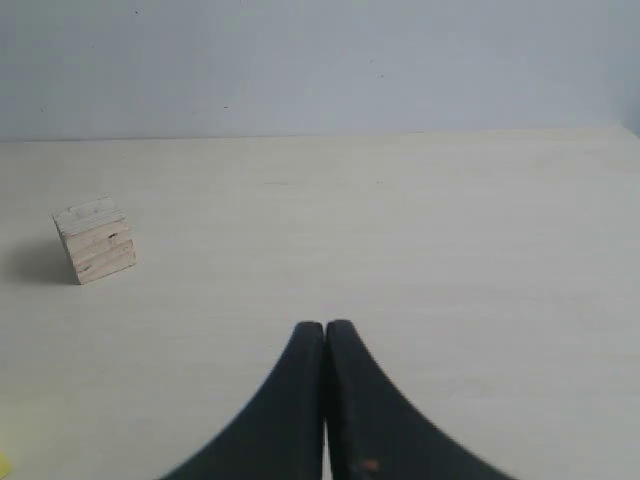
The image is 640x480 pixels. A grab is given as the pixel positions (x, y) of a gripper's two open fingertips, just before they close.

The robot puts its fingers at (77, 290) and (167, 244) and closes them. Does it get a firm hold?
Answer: No

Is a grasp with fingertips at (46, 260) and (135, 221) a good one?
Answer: Yes

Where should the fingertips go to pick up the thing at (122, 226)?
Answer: [[52, 257], [136, 229]]

